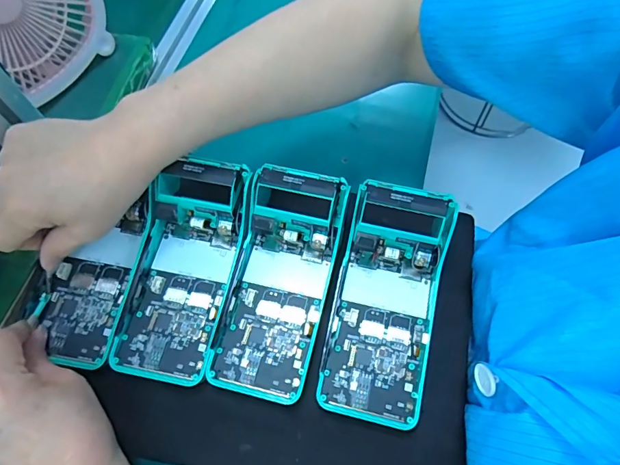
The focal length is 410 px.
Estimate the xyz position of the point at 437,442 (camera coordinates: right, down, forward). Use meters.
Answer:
(0.090, 0.148, 0.292)

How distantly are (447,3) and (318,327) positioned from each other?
0.791 ft

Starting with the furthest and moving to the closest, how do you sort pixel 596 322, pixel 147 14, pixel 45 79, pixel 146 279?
pixel 147 14 > pixel 45 79 > pixel 146 279 > pixel 596 322

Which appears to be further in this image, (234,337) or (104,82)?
(104,82)

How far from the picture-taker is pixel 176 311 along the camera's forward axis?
332mm

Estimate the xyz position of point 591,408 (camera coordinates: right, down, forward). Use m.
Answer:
(0.128, 0.080, 0.189)

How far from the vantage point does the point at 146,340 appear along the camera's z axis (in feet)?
1.054

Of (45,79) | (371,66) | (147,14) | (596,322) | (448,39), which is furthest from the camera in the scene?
(147,14)

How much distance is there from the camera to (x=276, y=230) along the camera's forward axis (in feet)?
1.167

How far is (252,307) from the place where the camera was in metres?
0.331

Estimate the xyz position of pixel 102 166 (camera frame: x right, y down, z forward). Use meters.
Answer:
(-0.138, -0.044, 0.276)

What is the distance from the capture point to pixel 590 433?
0.184 m

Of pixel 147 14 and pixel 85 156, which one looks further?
pixel 147 14

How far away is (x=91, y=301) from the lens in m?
0.335

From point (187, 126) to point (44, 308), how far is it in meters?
0.186

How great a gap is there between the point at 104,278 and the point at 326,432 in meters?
0.215

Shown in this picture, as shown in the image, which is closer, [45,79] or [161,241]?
[161,241]

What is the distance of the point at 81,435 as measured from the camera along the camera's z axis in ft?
0.835

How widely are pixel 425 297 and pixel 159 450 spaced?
0.231 metres

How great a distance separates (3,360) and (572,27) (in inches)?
14.70

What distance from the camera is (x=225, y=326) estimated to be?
0.325m

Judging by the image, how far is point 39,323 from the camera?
31.9cm

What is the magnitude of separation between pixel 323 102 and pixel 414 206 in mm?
107
